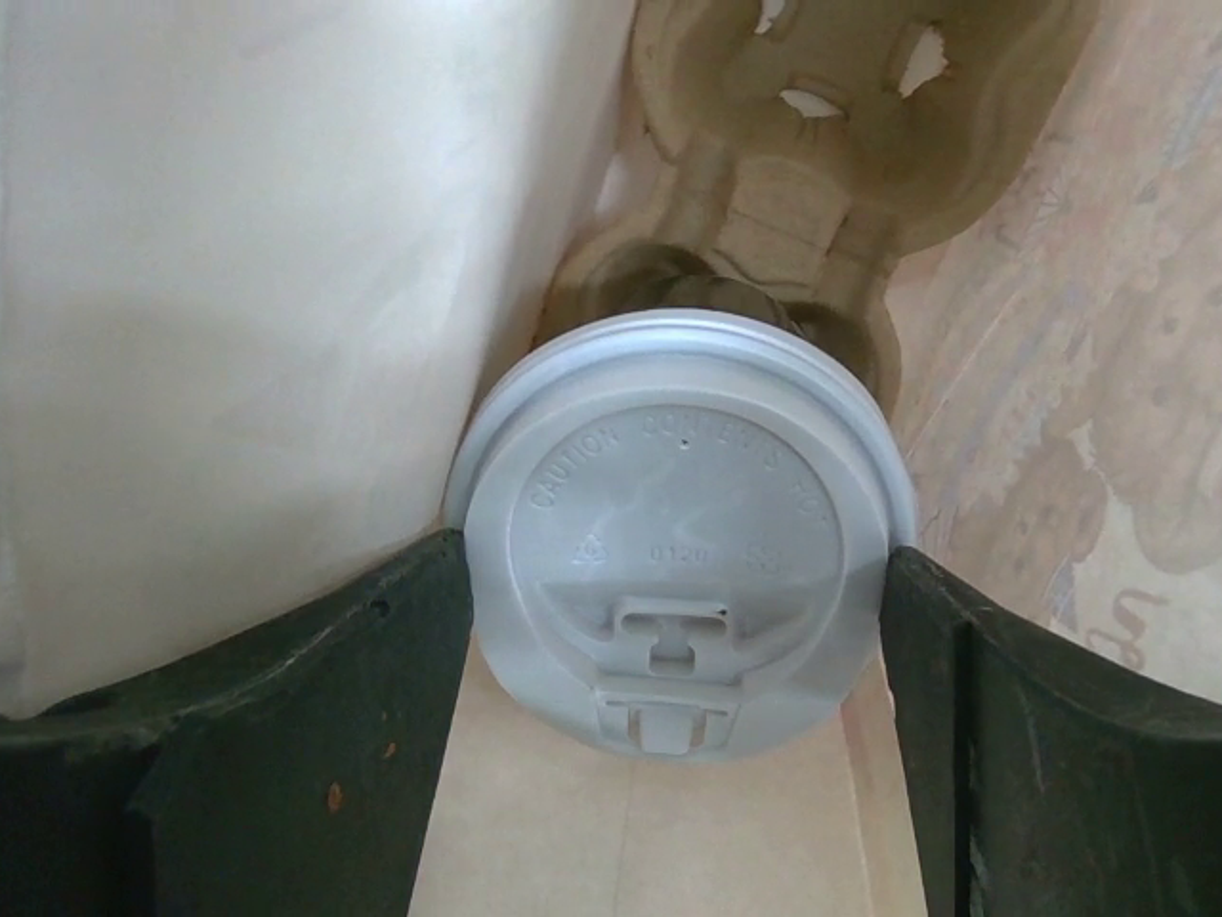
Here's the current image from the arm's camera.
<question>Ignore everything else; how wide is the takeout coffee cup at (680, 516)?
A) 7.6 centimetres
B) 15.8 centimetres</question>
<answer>A)</answer>
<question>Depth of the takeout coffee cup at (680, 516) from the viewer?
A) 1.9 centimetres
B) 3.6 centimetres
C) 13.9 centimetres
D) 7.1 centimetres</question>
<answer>C)</answer>
